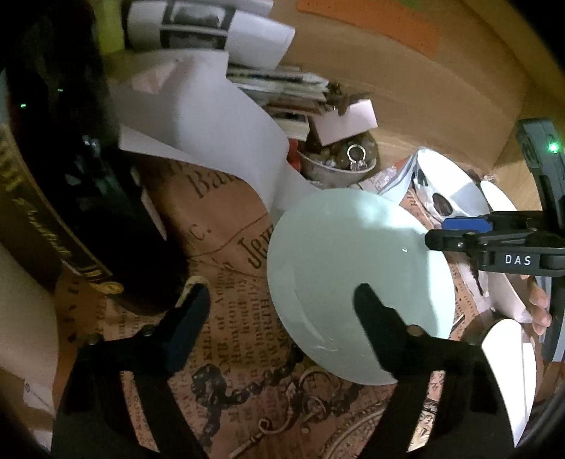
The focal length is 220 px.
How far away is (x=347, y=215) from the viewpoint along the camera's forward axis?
0.214m

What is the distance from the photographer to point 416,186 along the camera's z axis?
25.6 centimetres

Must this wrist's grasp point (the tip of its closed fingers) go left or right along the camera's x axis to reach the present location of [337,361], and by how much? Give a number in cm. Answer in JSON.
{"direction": "right", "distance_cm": 3.6}

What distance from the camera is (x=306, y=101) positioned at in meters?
0.147

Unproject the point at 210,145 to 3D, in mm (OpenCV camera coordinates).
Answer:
(-45, -52, 125)

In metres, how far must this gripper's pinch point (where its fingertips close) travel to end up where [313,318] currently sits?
0.040

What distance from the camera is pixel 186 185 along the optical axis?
0.129 m

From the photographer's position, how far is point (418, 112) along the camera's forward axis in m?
0.257

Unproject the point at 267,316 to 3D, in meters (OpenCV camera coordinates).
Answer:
(-0.010, 0.064, 0.146)

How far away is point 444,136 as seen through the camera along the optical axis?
11.32 inches

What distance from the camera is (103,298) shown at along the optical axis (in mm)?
132

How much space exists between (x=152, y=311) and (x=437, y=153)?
1.379 feet

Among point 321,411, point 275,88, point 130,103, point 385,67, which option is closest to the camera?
point 130,103

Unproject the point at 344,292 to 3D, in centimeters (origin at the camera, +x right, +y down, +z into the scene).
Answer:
(5.0, 5.2, 16.5)

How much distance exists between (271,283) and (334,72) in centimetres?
25.4

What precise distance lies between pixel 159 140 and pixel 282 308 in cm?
12.7

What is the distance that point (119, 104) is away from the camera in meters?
0.068

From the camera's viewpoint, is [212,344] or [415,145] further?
[415,145]

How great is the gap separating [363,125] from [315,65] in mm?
100

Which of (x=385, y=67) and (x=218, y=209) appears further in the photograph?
(x=385, y=67)

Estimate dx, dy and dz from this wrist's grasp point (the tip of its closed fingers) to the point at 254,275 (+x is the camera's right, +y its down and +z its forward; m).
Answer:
(-0.020, 0.001, 0.028)

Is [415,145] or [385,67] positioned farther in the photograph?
[415,145]

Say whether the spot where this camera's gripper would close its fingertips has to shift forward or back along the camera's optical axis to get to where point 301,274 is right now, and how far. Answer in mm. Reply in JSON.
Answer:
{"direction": "forward", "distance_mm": 34}

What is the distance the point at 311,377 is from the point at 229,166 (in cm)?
15.1

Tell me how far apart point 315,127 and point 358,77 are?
117 mm

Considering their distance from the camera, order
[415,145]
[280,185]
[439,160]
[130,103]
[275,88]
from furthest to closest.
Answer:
1. [415,145]
2. [439,160]
3. [280,185]
4. [275,88]
5. [130,103]

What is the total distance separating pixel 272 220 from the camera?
17.6cm
